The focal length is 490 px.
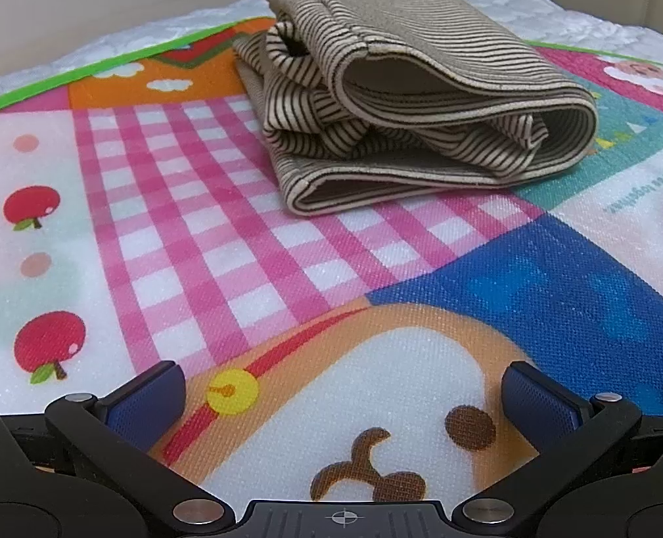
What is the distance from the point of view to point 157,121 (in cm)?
29.3

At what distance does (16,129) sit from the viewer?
0.253 m

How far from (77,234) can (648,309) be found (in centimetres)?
26.3

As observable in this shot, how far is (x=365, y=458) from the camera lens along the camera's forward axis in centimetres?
14.0

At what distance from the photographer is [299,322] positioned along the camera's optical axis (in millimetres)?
182

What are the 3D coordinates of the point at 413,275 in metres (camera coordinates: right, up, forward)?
(0.033, -0.003, 0.201)

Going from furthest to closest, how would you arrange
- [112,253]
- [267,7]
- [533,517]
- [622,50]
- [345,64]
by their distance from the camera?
[267,7]
[622,50]
[112,253]
[345,64]
[533,517]

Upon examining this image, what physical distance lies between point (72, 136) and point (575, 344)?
289mm

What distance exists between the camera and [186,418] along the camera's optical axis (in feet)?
0.500

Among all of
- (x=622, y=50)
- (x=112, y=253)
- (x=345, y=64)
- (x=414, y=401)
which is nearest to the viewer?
(x=414, y=401)

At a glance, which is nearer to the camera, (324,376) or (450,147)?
(324,376)

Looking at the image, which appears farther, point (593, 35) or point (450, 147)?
point (593, 35)

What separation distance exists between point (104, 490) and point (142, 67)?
319 millimetres

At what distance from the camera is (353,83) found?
7.60 inches

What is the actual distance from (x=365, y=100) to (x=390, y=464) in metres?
0.140

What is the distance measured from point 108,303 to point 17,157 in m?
0.131

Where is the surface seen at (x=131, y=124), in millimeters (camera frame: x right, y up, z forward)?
(-127, 90, 286)

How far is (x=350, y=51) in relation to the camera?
0.585 ft

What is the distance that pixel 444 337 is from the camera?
0.175 metres

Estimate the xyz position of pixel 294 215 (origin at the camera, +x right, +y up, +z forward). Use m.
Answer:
(-0.017, 0.025, 0.230)

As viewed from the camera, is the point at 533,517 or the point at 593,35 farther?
the point at 593,35

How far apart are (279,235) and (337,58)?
0.268 ft

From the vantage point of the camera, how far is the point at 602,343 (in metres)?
0.167
